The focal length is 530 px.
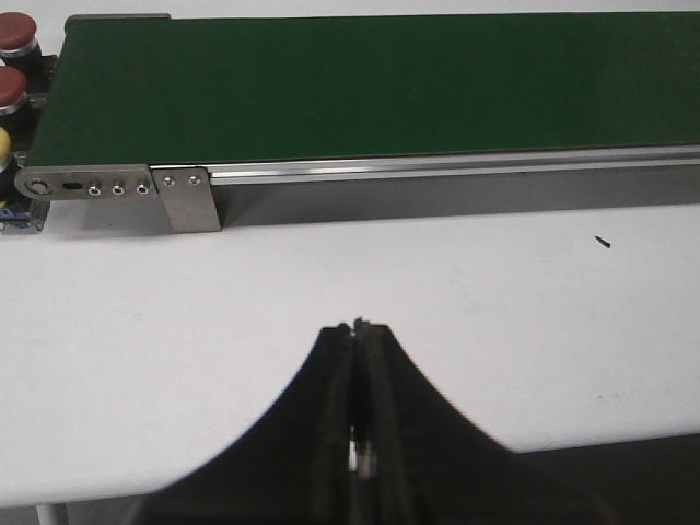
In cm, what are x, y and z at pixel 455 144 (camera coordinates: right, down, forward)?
(7.0, -6.2, 35.8)

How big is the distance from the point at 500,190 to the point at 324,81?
0.16 metres

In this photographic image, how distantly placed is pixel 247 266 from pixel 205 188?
0.06 meters

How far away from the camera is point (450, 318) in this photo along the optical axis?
36.3cm

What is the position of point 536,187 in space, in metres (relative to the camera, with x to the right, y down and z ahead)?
(0.149, -0.041, 0.431)

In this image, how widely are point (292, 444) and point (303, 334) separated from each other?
0.927 ft

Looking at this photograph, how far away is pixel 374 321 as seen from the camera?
358 millimetres

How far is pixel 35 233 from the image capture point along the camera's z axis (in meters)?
0.39

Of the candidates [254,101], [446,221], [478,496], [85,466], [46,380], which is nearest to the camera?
[478,496]

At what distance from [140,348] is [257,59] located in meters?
0.22

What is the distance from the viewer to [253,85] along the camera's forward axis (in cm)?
38.1

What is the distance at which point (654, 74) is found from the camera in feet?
1.32

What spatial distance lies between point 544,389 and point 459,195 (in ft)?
0.52

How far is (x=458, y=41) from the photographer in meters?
0.42

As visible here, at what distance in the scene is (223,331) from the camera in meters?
0.35

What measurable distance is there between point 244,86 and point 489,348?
0.24 meters

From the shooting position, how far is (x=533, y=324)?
36.3 centimetres

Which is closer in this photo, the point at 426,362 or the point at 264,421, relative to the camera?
the point at 264,421

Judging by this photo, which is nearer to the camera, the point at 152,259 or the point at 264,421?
the point at 264,421

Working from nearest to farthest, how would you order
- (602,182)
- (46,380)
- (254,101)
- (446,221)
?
(46,380)
(254,101)
(446,221)
(602,182)

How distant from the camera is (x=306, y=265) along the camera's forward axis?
1.253 feet

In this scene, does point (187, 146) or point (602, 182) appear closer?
point (187, 146)

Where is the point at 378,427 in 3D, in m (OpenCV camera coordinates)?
(0.004, 0.028, 0.080)
